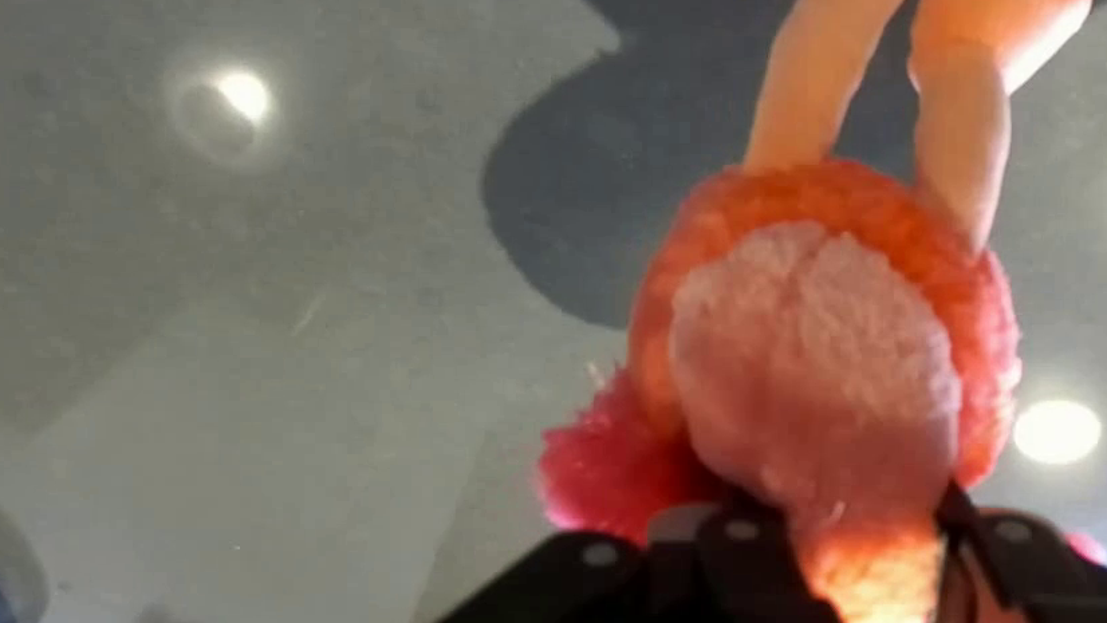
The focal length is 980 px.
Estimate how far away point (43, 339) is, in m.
0.38
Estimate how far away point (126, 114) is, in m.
0.30
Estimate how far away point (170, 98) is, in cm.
29.4
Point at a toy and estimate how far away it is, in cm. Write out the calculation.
Pixel: (811, 387)
Edge pixels: (666, 240), (1015, 330)
Apparent span = sqrt((1015 - 666)^2 + (330 - 240)^2) = 360 px
Actual span: about 5.8 cm
Depth = focal length * actual span / apparent span = 980 * 5.8 / 360 = 15.8 cm
